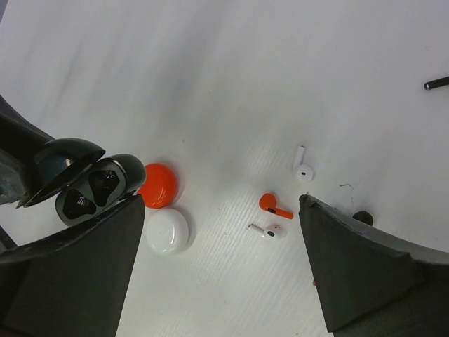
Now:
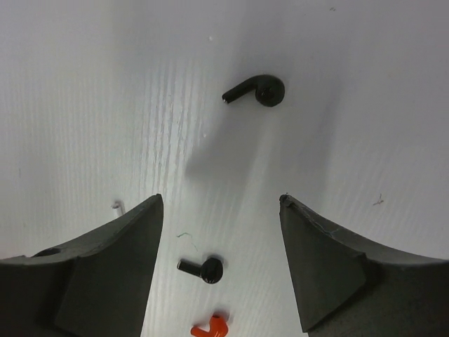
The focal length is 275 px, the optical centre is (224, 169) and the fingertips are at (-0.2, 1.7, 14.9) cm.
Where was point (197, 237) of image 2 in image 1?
[356, 190]
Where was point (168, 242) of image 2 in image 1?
[331, 189]
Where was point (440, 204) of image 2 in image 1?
out of view
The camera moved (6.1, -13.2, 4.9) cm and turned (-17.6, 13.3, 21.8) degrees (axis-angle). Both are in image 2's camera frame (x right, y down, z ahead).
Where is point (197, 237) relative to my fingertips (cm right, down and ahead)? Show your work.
In image 1: (356, 190)
Lens distortion: small
Without the rotation = (356, 190) rotated by (17.6, -13.3, -21.8) degrees = (272, 70)
Shift in y = 70 - 237 = -167 px
Pixels from centre = 70 - 169 = -99 px
Depth = (focal length * move down - pixels from centre * move ahead) / shift = (275 * (-13.2) - (-99) * 4.9) / (-167) = (-3630 - (-485.1)) / (-167) = -3144.9 / (-167) = 18.8 cm
Right of the camera = (x - centre x) * depth / focal length = (197 - 224) * 18.8 / 275 = -1.8 cm
Down from the camera = (y - centre y) * depth / focal length = (237 - 169) * 18.8 / 275 = 4.6 cm
Offset = (right, down, depth) - fingertips = (-1.8, 4.6, 18.8) - (-0.2, 1.7, 14.9) = (-1.6, 2.9, 3.9) cm
Between the fingers? no
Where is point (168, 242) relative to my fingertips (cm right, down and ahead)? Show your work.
In image 1: (331, 189)
Lens distortion: small
Without the rotation = (331, 189) rotated by (17.6, -13.3, -21.8) degrees = (250, 77)
Shift in y = 77 - 242 = -165 px
Pixels from centre = 77 - 169 = -92 px
Depth = (focal length * move down - pixels from centre * move ahead) / shift = (275 * (-13.2) - (-92) * 4.9) / (-165) = (-3630 - (-450.8)) / (-165) = -3179.2 / (-165) = 19.3 cm
Right of the camera = (x - centre x) * depth / focal length = (168 - 224) * 19.3 / 275 = -3.9 cm
Down from the camera = (y - centre y) * depth / focal length = (242 - 169) * 19.3 / 275 = 5.1 cm
Offset = (right, down, depth) - fingertips = (-3.9, 5.1, 19.3) - (-0.2, 1.7, 14.9) = (-3.7, 3.4, 4.4) cm
Between the fingers? no
